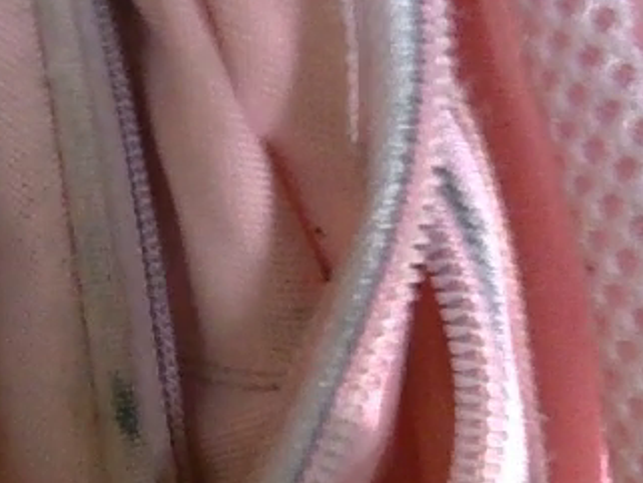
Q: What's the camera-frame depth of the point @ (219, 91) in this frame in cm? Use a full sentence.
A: The distance between the lens and the point @ (219, 91) is 9.4 cm.
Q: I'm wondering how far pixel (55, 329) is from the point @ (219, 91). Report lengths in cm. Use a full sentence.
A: The distance from the point @ (219, 91) to pixel (55, 329) is 3.5 cm.
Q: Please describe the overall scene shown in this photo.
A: The photo is a close view of a pink fabric item with zippers running through it. One row of zipper teeth divides into two strips on the right, while another runs down the left beside a strip with a dark stain. A pale mesh material is visible along the right edge.
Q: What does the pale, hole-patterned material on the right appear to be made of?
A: It appears to be made of a synthetic mesh textile.
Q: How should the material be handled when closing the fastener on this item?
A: Gently, keeping loose cloth clear of the teeth.
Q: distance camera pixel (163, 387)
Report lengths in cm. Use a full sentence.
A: Relative to the camera, pixel (163, 387) sits at a depth of 9.4 cm.
